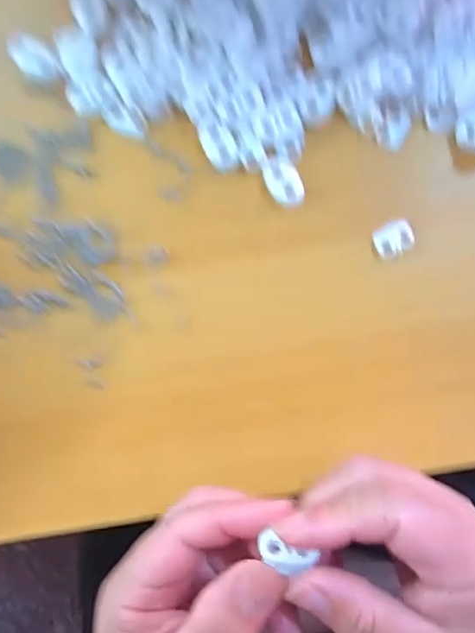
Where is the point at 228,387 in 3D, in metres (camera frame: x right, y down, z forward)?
(-0.004, 0.035, 0.239)

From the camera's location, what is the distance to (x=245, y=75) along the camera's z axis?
24.8cm

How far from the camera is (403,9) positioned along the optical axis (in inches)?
9.35

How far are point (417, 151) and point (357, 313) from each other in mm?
83

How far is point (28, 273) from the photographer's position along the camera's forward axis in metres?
0.26

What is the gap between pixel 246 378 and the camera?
239 mm

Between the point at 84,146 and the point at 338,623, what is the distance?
9.39 inches

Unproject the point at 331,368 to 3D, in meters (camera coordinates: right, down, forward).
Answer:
(0.046, 0.026, 0.238)

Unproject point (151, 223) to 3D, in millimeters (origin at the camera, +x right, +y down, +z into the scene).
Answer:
(-41, -44, 250)

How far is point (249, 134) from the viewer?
0.810ft

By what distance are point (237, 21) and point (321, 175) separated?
3.07 inches

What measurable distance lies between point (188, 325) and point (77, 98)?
121 millimetres

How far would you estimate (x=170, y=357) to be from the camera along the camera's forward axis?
0.24 meters

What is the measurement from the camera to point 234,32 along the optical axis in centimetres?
24.7

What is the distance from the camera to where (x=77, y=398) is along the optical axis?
0.823 ft

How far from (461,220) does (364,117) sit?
6.8 cm

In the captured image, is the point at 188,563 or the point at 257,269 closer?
the point at 188,563

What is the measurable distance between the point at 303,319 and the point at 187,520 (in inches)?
4.35

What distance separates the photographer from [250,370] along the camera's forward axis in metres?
0.24
